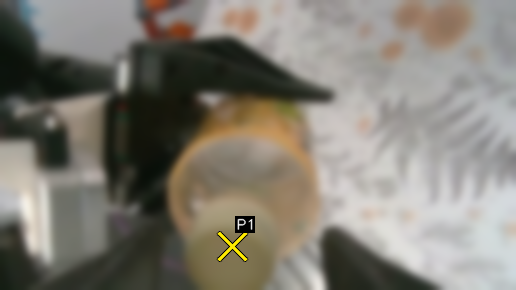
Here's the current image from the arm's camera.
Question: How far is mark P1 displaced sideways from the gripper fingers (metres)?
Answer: Left 0.002 metres.

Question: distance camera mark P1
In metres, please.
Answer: Roughly 0.137 metres.

